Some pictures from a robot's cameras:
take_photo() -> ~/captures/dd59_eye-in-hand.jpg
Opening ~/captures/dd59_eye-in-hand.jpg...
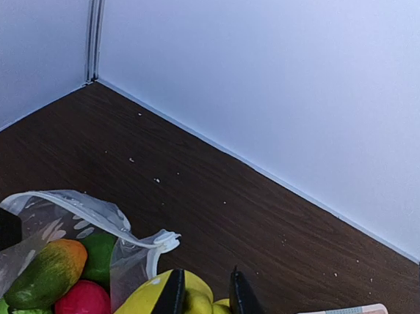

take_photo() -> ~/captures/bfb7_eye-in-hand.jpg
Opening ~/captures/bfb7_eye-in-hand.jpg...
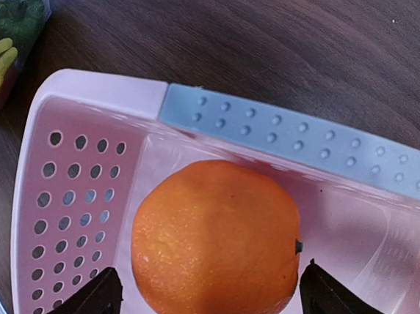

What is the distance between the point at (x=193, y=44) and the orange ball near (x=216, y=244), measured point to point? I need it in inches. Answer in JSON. {"estimate_in": 5.2}
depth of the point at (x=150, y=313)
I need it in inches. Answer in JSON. {"estimate_in": 6.1}
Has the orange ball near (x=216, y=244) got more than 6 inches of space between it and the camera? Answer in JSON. {"estimate": false}
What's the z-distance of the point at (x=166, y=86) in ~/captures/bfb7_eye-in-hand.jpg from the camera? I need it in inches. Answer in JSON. {"estimate_in": 2.5}
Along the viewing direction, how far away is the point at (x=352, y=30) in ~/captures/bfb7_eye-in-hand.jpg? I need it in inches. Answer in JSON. {"estimate_in": 4.8}
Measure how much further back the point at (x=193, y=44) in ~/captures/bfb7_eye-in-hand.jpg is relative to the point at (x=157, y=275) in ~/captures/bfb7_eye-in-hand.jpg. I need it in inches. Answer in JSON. {"estimate_in": 3.2}
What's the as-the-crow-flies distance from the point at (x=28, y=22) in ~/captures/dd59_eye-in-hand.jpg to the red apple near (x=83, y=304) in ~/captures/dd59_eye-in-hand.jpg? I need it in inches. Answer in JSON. {"estimate_in": 22.6}
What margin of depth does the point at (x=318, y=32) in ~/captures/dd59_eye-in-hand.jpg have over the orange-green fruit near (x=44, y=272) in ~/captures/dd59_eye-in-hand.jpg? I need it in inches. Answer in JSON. {"estimate_in": 7.9}
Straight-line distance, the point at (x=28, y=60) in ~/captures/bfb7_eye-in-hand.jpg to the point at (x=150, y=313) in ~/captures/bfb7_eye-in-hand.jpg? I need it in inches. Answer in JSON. {"estimate_in": 11.2}
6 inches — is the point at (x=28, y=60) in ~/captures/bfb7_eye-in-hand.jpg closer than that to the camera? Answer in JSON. {"estimate": false}
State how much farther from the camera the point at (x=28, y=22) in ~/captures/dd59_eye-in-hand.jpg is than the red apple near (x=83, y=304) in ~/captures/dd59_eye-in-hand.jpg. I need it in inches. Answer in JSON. {"estimate_in": 7.5}
